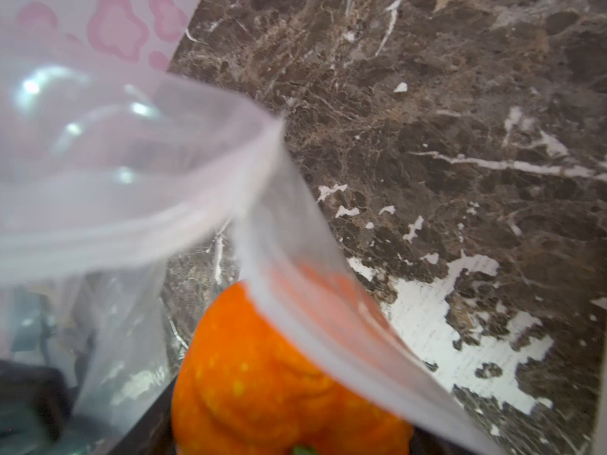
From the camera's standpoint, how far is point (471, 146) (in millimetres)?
196

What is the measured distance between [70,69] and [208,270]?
1.211 ft

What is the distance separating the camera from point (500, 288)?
0.571 feet

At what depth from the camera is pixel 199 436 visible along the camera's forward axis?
0.06 m

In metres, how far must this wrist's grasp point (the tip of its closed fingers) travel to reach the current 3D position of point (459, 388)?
0.14

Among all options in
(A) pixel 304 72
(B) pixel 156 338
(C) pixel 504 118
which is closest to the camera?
(C) pixel 504 118

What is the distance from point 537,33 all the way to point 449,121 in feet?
0.25

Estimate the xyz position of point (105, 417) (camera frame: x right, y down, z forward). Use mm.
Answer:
(-227, 203, 280)

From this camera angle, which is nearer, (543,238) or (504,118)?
(543,238)

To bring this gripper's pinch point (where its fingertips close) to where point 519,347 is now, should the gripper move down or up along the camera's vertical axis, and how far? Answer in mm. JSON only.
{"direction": "down", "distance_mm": 19}

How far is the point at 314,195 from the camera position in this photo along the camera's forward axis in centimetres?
24.5

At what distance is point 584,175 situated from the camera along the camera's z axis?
0.546ft

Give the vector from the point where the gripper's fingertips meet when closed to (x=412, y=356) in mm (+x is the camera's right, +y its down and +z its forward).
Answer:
(83, 36, 93)

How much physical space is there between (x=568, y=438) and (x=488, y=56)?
23.8 centimetres

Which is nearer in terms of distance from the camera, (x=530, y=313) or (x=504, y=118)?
(x=530, y=313)

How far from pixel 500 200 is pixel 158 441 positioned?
0.22 m

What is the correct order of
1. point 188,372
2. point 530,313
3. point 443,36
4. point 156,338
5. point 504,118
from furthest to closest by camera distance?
1. point 156,338
2. point 443,36
3. point 504,118
4. point 530,313
5. point 188,372

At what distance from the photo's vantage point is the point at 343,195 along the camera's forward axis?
0.765 feet

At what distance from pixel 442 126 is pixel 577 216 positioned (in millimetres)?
99

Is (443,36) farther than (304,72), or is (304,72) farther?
(304,72)

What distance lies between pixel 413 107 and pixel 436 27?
0.07 m

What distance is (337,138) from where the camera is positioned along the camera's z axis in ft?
0.81

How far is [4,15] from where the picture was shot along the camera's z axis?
305mm

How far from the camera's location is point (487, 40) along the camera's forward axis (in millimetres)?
203

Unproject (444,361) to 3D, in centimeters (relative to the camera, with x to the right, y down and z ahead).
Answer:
(9.6, 8.6, 18.0)

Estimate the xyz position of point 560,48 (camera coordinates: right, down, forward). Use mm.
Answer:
(174, -114, 183)

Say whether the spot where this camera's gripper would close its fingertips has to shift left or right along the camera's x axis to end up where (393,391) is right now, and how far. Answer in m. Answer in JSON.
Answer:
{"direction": "right", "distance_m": 0.032}
